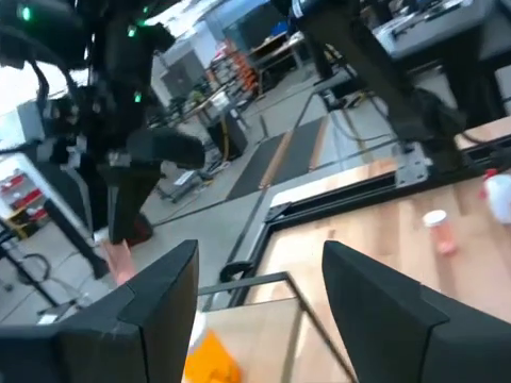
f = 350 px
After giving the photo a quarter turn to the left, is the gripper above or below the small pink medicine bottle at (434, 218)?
Below.
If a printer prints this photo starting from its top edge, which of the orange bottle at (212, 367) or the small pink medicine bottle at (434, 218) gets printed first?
The small pink medicine bottle.
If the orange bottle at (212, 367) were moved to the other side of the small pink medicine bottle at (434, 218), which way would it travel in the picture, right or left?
Right.
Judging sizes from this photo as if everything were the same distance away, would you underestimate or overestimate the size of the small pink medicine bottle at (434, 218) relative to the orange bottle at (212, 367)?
Underestimate.
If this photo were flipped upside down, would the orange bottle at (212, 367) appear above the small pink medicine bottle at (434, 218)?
Yes.
